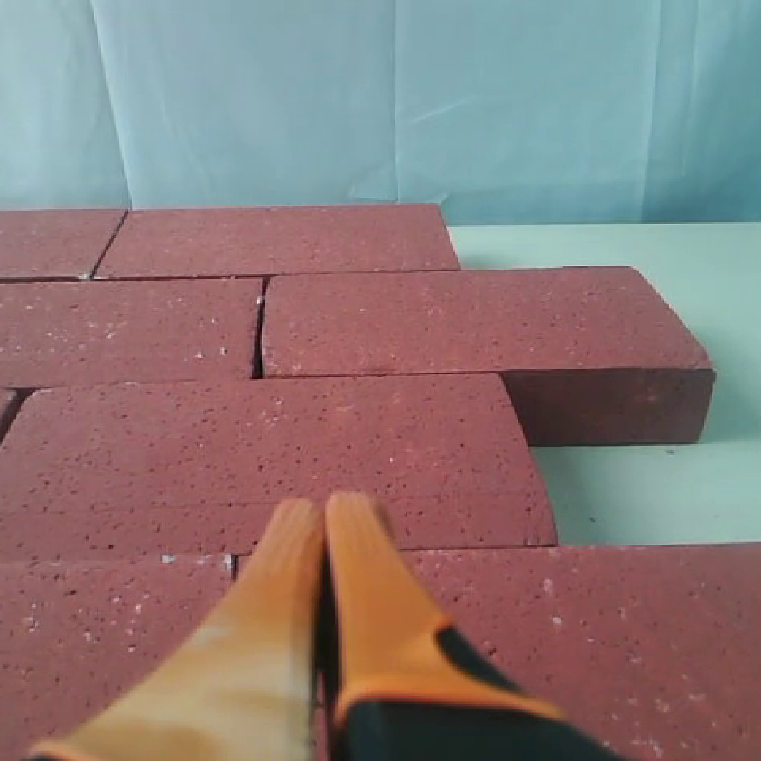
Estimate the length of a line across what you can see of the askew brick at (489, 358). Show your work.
True span ≈ 23.3 cm
Opposite edges: (263, 364), (704, 353)
Span in pixels = √((704 − 263)² + (364 − 353)²) = 441 px
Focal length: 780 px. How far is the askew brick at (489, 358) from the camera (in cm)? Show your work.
Depth = focal length × true span / span in pixels = 780 × 23.3 / 441 = 41.2 cm
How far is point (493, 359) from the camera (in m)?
0.413
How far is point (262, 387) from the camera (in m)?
0.393
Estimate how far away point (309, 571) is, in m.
0.091
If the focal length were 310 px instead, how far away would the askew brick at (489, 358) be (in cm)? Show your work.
Depth = focal length × true span / span in pixels = 310 × 23.3 / 441 = 16.4 cm
